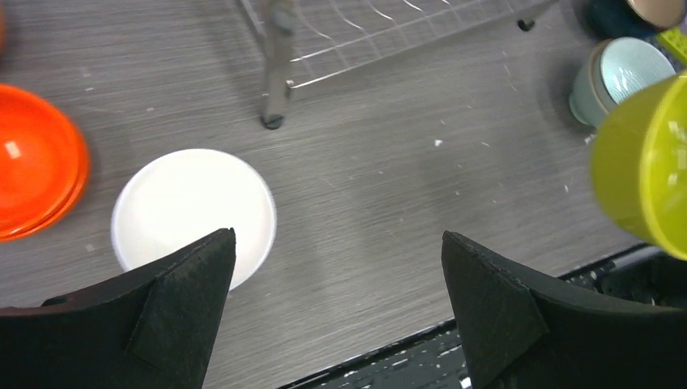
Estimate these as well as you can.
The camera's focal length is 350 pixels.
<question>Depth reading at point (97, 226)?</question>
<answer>30.8 centimeters</answer>
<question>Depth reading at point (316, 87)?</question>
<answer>31.2 centimeters</answer>
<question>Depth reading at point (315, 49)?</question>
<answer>39.3 centimeters</answer>
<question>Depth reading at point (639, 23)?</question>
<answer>45.2 centimeters</answer>
